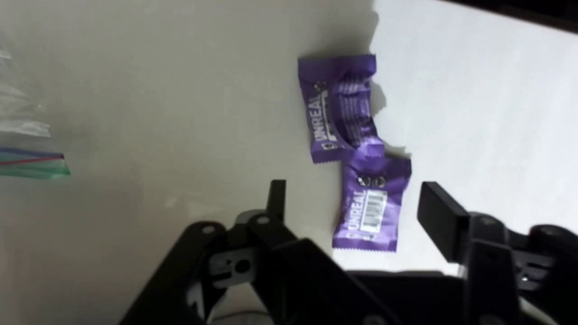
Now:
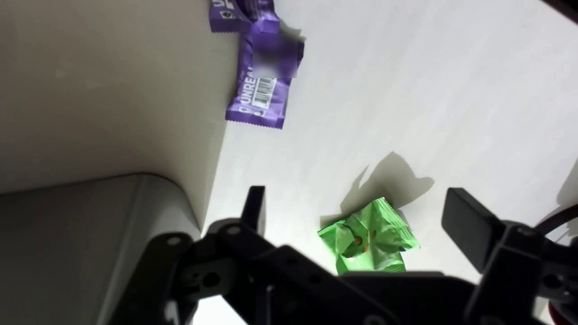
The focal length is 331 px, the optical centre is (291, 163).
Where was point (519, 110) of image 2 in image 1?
out of view
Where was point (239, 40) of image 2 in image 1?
[342, 168]
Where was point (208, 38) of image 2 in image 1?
[310, 169]
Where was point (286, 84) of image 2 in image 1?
[397, 204]
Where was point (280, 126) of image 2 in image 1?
[393, 249]
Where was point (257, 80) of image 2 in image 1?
[365, 204]
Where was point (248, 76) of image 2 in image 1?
[355, 202]
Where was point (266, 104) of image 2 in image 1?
[376, 227]
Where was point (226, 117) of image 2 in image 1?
[332, 245]
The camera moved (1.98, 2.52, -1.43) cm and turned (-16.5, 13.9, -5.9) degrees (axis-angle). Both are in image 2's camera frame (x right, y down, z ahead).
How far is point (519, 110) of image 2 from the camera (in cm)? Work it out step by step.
Same point in image 1: out of view, so can't triangulate
Estimated depth ≈ 31.7 cm
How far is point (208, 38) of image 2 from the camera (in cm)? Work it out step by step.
Same point in image 1: (310, 169)
Lens distortion: small
Without the rotation = (310, 169) rotated by (16.5, -13.9, 5.9) degrees = (232, 68)
Parallax in y = 68 - 38 = 30 px
Pixels from centre = 68 - 163 = -95 px
Depth = (focal length * move down - pixels from centre * move ahead) / parallax = (331 * 2.52 - (-95) * (-1.43)) / 30 = (834.12 - 135.85) / 30 = 698.27 / 30 = 23.3 cm
